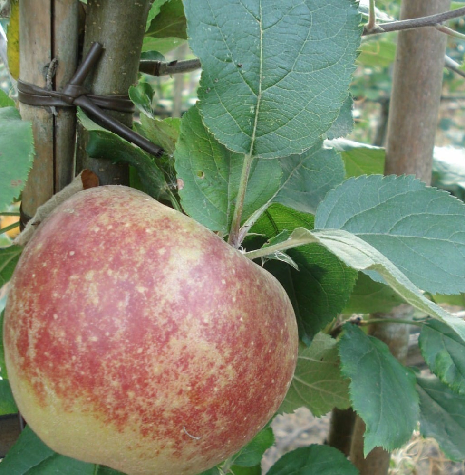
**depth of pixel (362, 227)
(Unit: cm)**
Roughly 25.1 cm

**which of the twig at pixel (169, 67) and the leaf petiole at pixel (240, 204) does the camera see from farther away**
The twig

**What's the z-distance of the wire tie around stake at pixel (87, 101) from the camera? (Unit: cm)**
Roughly 24.3 cm

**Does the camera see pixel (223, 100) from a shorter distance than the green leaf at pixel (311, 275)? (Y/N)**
Y

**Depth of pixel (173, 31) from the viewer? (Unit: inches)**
Roughly 11.4 in

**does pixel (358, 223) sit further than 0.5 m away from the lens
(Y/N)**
N

